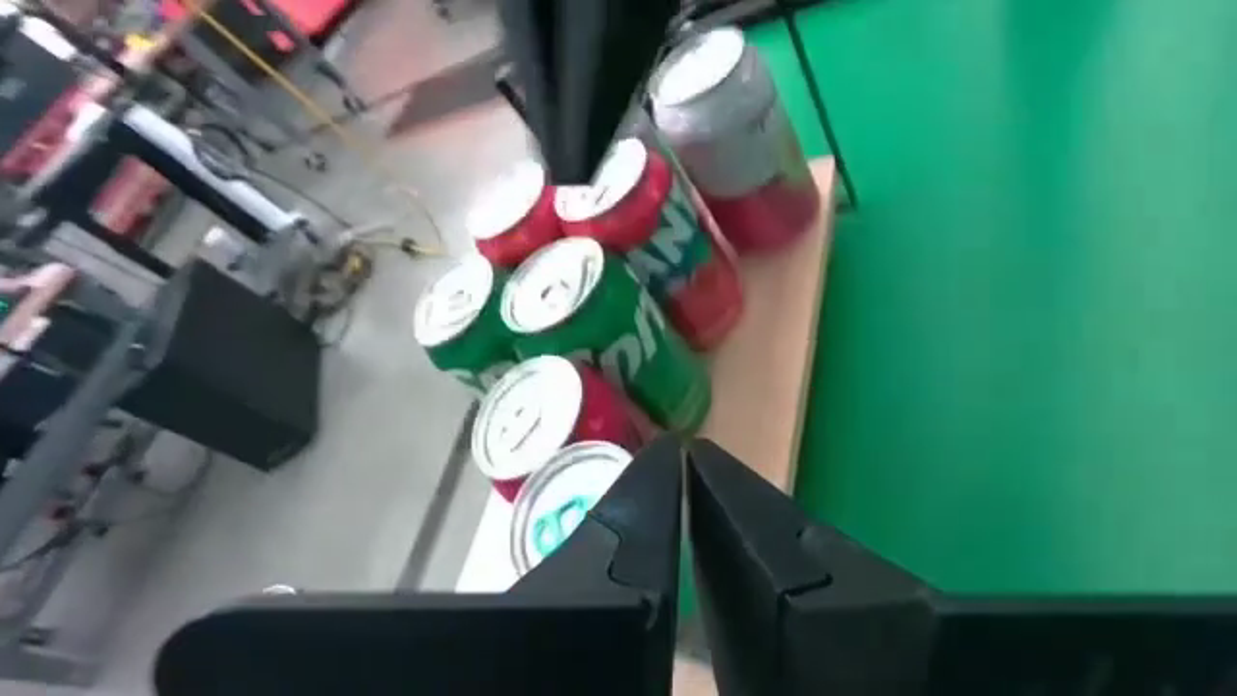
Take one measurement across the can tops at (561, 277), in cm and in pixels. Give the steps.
Physical span ≈ 5.4 cm
Endpoints: (505, 324), (598, 247)
Apparent span = √((598 - 505)² + (324 - 247)²) = 121 px
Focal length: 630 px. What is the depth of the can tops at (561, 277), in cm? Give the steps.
Distance from the camera = focal length × physical span / apparent span = 630 × 5.4 / 121 = 28.1 cm
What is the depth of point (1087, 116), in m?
0.378
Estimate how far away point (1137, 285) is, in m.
0.313
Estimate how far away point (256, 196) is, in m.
3.130
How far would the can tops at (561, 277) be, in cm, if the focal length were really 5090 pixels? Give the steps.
Distance from the camera = focal length × physical span / apparent span = 5090 × 5.4 / 121 = 227.2 cm
